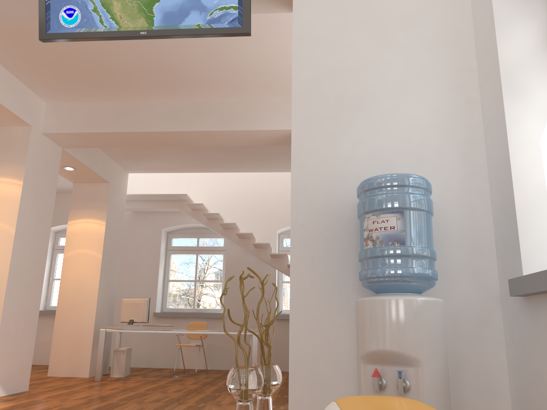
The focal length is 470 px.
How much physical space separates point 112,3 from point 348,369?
265 centimetres

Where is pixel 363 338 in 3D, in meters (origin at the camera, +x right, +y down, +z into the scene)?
(0.42, 0.62, 2.19)

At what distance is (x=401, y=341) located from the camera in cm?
207

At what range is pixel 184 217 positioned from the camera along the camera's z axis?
9.46 meters

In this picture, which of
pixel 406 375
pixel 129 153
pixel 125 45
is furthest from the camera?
pixel 129 153

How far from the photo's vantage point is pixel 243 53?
4.70 metres

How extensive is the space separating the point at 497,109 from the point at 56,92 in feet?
16.1

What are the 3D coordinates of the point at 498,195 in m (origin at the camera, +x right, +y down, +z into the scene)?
(1.21, -0.05, 2.54)

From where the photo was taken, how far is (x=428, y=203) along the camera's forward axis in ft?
7.53

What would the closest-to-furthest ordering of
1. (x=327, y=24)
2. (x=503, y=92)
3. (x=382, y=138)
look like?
(x=503, y=92), (x=382, y=138), (x=327, y=24)

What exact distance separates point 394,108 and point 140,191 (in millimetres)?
7663

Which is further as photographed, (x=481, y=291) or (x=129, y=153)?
(x=129, y=153)

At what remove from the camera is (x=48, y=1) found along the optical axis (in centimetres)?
309

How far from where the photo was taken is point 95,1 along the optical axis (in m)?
3.06

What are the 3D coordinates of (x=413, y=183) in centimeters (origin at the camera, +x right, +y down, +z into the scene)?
(67, -10, 227)

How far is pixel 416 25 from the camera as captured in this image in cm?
297

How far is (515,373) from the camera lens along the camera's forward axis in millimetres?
2328

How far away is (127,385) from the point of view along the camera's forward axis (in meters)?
6.16

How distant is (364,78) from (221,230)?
239 inches

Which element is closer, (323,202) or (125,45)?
(323,202)

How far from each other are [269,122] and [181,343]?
16.8ft

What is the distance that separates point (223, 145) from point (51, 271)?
5.82 m
